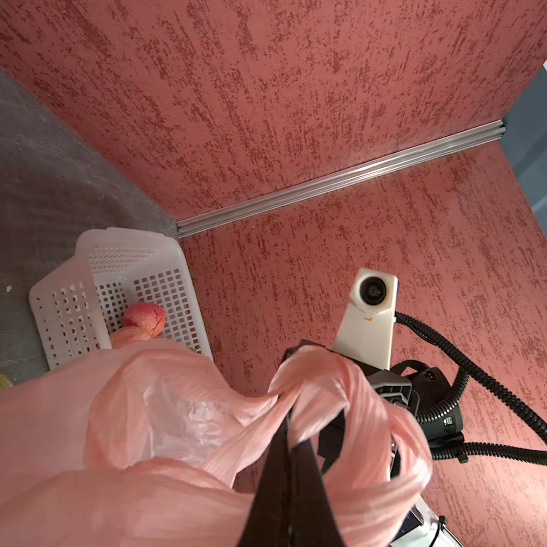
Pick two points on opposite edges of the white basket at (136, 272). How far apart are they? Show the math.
True span ≈ 24.5 cm
Edge pixels: (30, 302), (194, 290)
Span in the image = √((194 - 30)² + (302 - 290)²) = 164 px
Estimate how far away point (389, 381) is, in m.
0.206
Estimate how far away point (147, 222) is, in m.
0.685
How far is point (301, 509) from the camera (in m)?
0.065
